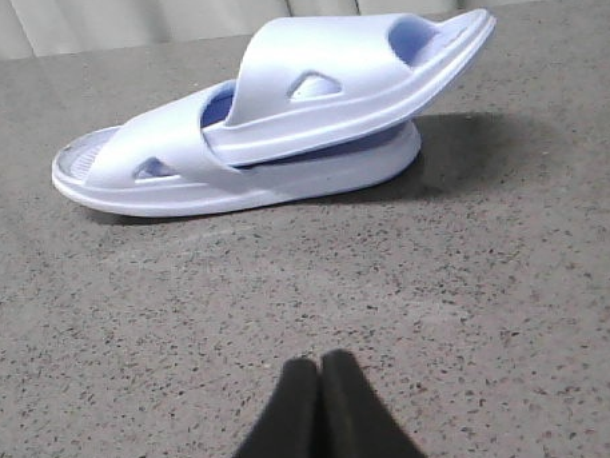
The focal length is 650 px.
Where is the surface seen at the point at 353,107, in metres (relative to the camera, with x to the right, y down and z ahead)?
(0.025, -0.062, 0.335)

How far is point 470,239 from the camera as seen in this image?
0.327m

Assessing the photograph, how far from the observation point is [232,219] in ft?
1.314

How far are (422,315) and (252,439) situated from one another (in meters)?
0.215

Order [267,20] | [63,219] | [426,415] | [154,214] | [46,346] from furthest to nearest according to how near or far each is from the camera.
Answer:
[267,20]
[63,219]
[154,214]
[46,346]
[426,415]

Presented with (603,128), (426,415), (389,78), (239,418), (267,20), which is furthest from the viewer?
(267,20)

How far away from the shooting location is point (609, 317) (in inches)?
10.39

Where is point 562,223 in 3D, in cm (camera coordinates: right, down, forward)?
(12.6, -0.3, 31.8)

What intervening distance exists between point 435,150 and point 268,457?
0.345 m

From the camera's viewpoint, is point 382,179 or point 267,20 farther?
point 267,20

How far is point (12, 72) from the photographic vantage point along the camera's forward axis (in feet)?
2.653

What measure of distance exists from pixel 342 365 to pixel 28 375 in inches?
10.55

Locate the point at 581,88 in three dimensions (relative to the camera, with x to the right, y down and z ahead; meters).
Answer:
(0.180, -0.091, 0.424)

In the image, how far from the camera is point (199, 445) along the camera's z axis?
0.265 m

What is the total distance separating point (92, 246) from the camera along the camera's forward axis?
1.370 ft

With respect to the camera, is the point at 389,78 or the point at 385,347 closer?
the point at 385,347

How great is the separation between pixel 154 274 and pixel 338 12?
38.3cm

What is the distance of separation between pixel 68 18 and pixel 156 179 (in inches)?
18.85

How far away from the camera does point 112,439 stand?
0.280 m

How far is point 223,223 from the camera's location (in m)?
0.399

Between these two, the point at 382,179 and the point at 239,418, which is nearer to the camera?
the point at 239,418

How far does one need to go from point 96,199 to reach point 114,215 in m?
0.032

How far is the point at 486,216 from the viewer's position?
0.339 m
